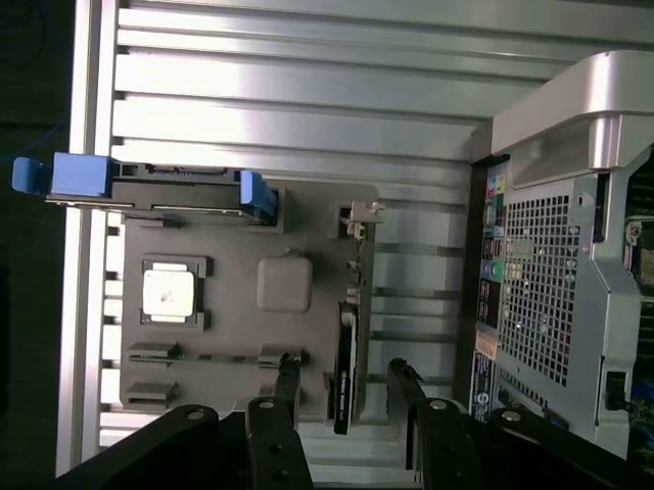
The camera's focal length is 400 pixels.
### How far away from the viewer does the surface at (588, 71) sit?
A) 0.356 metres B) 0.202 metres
B) 0.202 metres

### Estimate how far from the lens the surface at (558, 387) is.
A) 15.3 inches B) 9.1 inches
B) 9.1 inches

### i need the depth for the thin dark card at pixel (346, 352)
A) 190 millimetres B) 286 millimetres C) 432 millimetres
B) 286 millimetres

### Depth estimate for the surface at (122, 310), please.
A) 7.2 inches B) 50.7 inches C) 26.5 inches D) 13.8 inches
D) 13.8 inches

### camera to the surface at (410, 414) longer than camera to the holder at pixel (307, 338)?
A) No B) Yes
A) No

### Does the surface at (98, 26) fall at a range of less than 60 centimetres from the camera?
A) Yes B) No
A) Yes

